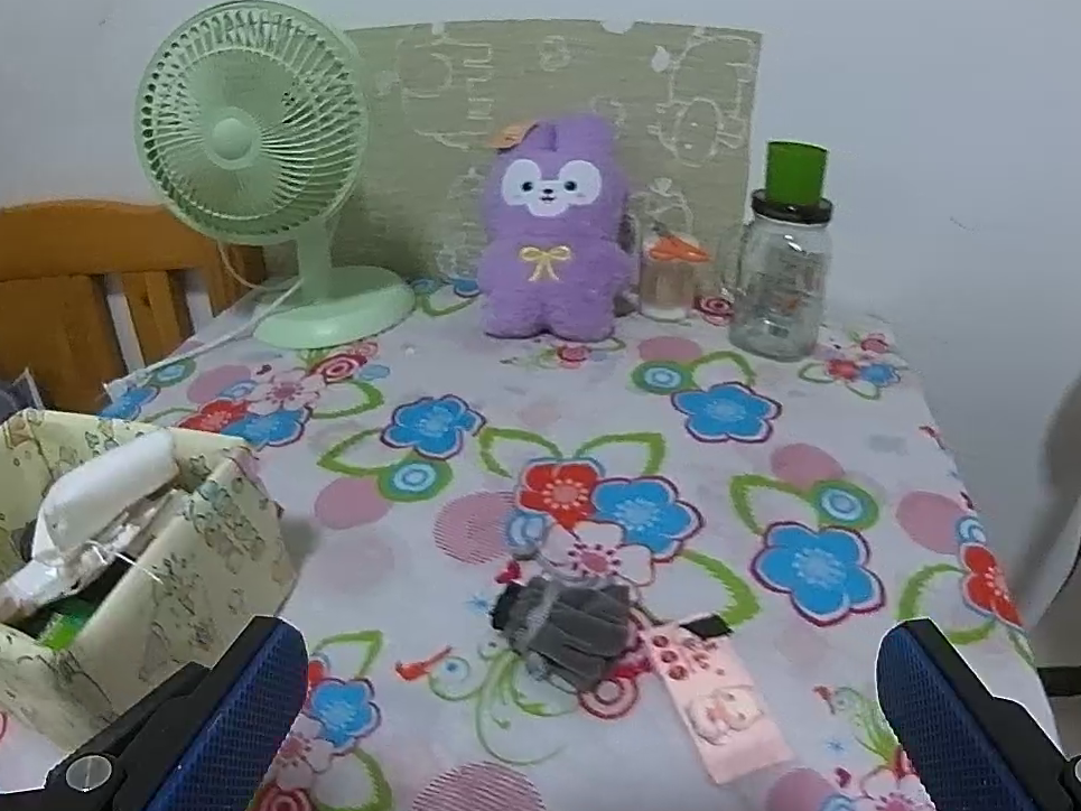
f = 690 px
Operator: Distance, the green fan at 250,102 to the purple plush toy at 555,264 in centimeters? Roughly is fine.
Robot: roughly 29 cm
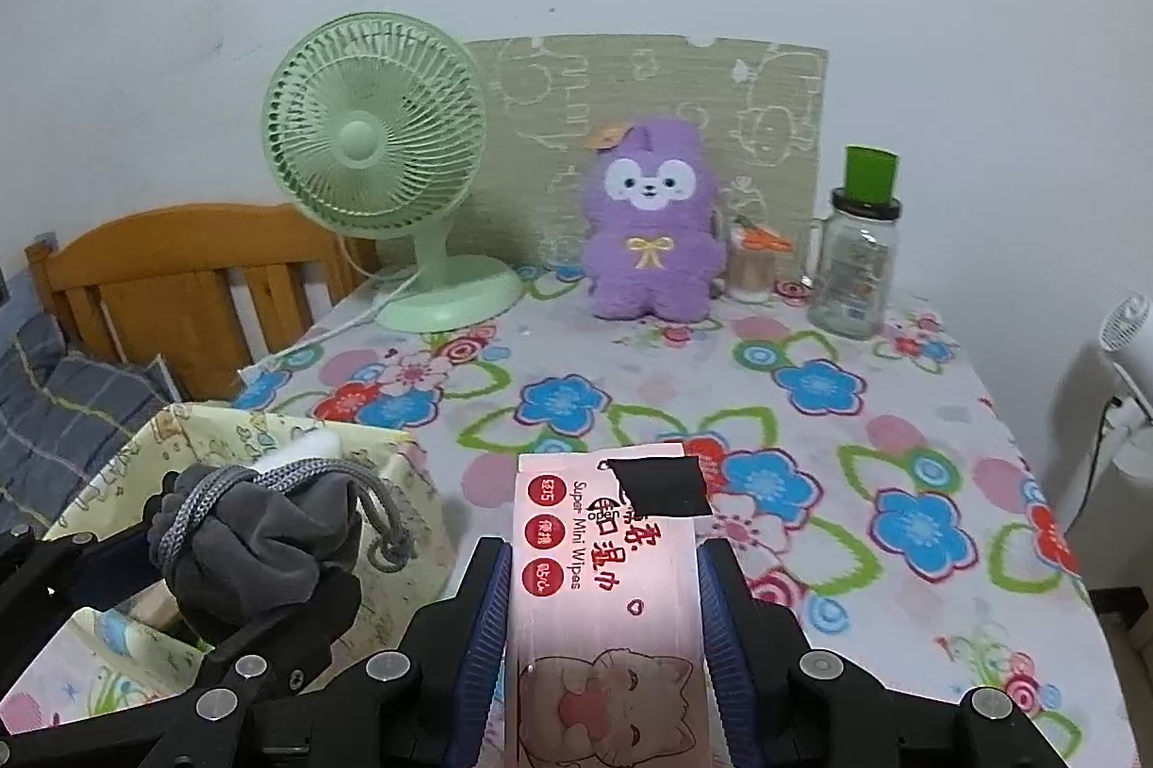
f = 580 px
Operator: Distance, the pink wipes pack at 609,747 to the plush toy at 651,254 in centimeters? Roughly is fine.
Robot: roughly 50 cm
